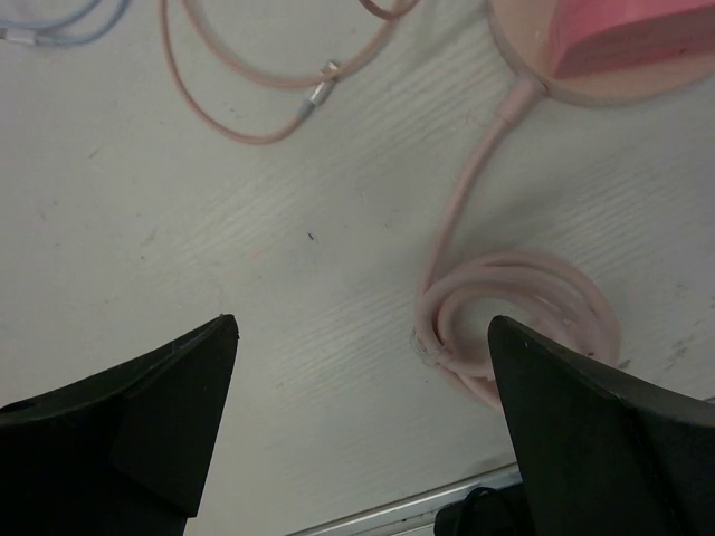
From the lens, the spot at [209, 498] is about 30.2 centimetres away.
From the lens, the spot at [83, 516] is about 7.1 centimetres away.
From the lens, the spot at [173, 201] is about 24.1 centimetres away.
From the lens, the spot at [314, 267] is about 23.1 centimetres away.
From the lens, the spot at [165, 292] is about 26.0 centimetres away.
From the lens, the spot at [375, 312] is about 23.0 centimetres away.
